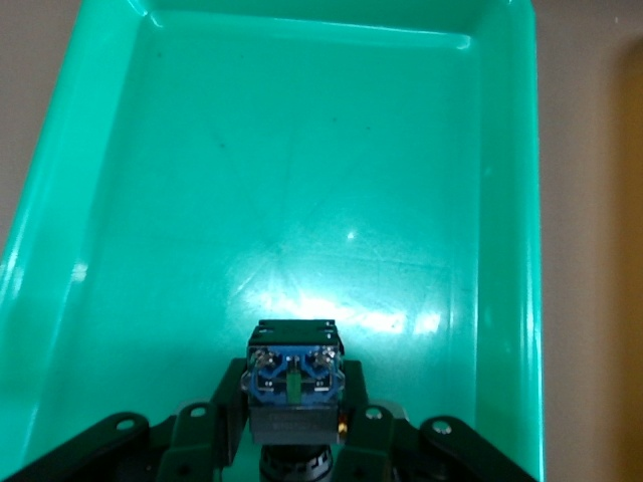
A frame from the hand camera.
Say whether the spot at (291, 388) is located less than 70 mm from the camera that shot this.
No.
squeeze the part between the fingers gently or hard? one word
Gently
Figure out the depth difference between the point at (57, 250) and the closer point at (224, 422)
Approx. 76 mm.
Where along the depth axis is the green tray at (301, 181), counting from the camera?
Approx. 216 mm.
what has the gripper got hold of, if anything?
a black and blue electrical-looking part
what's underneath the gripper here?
a shiny green tray
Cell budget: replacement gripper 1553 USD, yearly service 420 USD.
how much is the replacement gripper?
The replacement gripper is 1553 USD.
